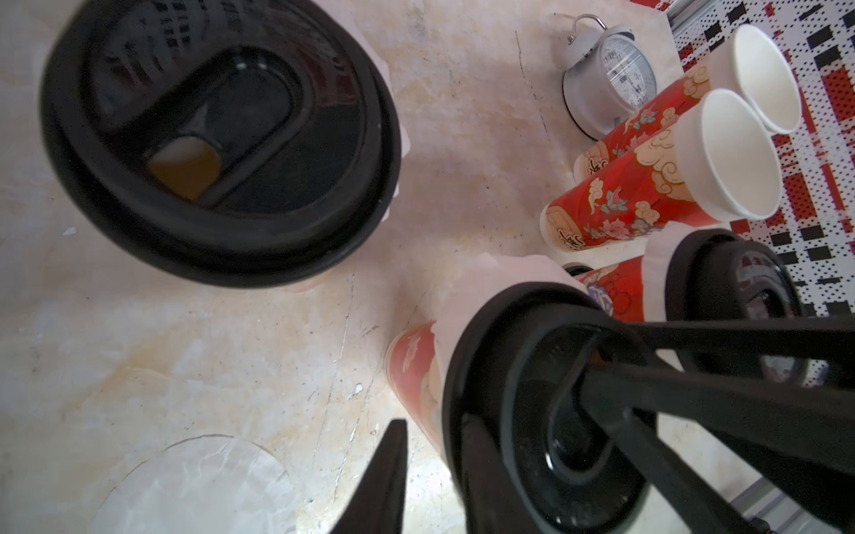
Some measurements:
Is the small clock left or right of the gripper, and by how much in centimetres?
22.0 centimeters to the right

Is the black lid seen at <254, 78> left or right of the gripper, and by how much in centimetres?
4.7 centimeters to the left

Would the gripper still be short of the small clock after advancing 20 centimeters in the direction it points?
Yes

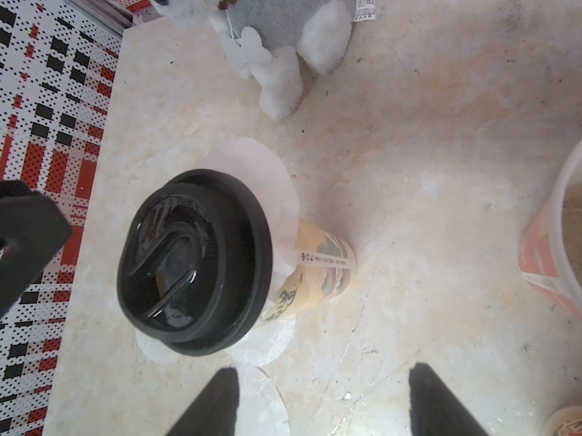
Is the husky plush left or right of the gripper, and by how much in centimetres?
4.2 centimeters to the left

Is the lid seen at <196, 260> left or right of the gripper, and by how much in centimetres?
5.8 centimeters to the left

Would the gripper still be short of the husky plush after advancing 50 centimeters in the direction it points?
No

